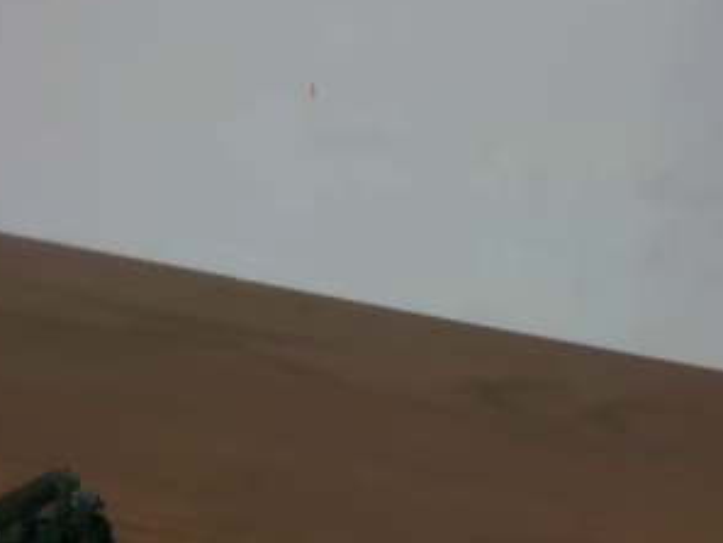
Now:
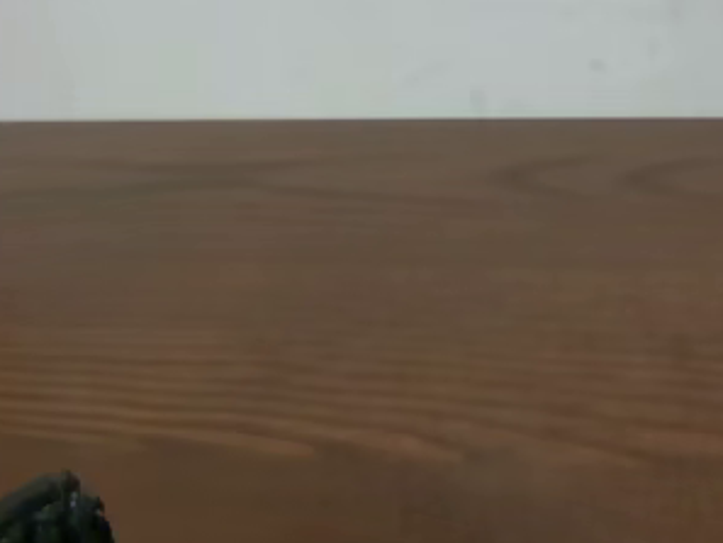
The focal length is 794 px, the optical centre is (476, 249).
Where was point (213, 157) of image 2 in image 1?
[206, 313]
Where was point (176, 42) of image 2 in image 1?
[196, 199]
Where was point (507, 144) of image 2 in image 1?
[482, 354]
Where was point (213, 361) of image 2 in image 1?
[175, 534]
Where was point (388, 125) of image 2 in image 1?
[375, 312]
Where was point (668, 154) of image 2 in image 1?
[627, 392]
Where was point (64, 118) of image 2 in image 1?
[71, 243]
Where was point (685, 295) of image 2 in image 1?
out of view
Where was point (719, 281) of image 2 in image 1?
[657, 534]
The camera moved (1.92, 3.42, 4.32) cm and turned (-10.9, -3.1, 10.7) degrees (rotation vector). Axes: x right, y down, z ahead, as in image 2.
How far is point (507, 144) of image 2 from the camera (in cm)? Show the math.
Match in image 1: (482, 354)
Lens distortion: small
Corrected for the turn = (482, 354) rotated by (10.9, 3.1, -10.7) degrees = (530, 196)
Shift in y = 196 - 144 = 52 px
Pixels from centre = 196 - 249 = -53 px
Depth = (focal length × move down - pixels from centre × move ahead) / shift = (794 × 3.42 - (-53) × 4.32) / 52 = (2715.48 - (-228.96)) / 52 = 2944.44 / 52 = 56.6 cm
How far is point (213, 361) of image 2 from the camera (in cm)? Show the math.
Match in image 1: (175, 534)
Lens distortion: small
Corrected for the turn = (175, 534) rotated by (10.9, 3.1, -10.7) degrees = (278, 413)
Shift in x = 278 - 213 = 65 px
Pixels from centre = 278 - 476 = -198 px
Depth = (focal length × move right - pixels from centre × move ahead) / shift = (794 × 1.92 - (-198) × 4.32) / 65 = (1524.48 - (-855.36)) / 65 = 2379.84 / 65 = 36.6 cm
